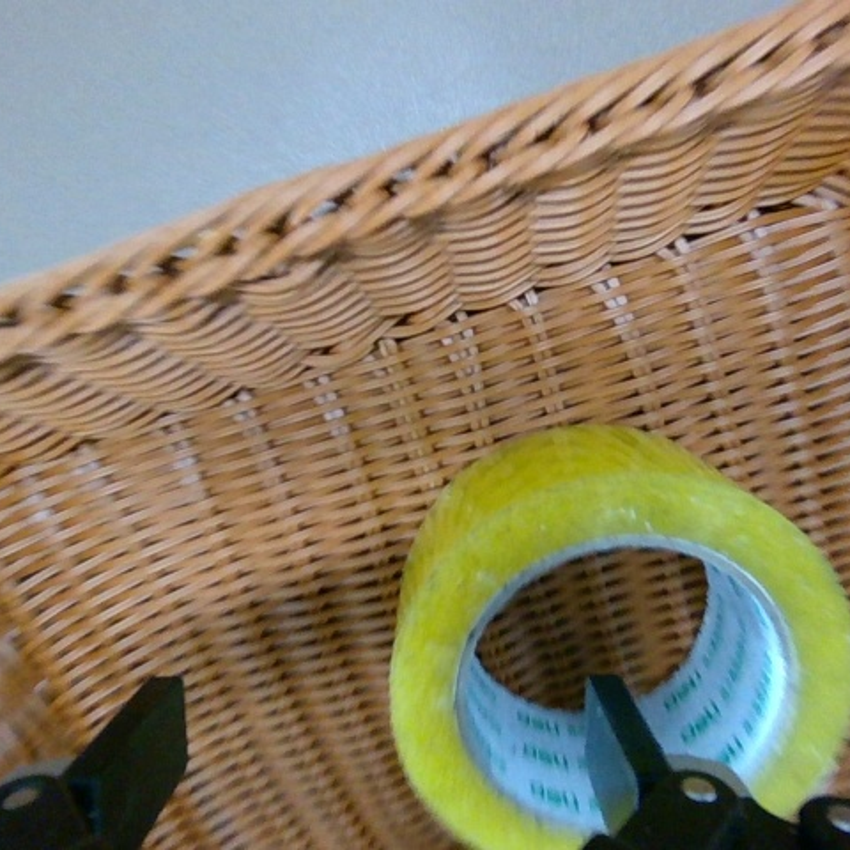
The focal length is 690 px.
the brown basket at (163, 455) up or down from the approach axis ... up
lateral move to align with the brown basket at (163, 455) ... left by 67 millimetres
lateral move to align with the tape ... right by 96 millimetres
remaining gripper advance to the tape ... 11 millimetres
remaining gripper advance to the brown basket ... 39 millimetres
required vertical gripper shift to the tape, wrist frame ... down by 7 millimetres
